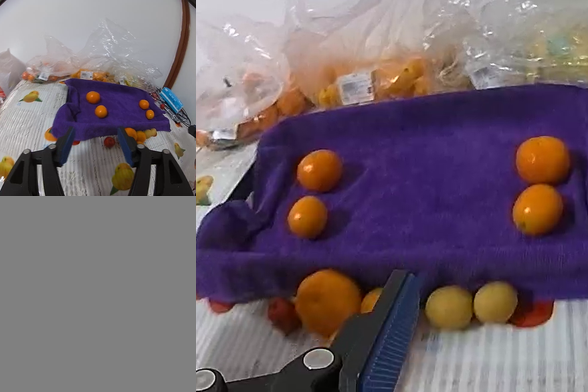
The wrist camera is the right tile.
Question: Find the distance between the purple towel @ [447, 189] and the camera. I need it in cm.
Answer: Approximately 33.2 cm

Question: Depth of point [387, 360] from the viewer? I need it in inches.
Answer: Approximately 3.4 in

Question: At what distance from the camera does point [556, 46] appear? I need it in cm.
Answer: Approximately 31.8 cm

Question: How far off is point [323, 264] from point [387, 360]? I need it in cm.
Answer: Approximately 18.4 cm

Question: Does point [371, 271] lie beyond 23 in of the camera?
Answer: No

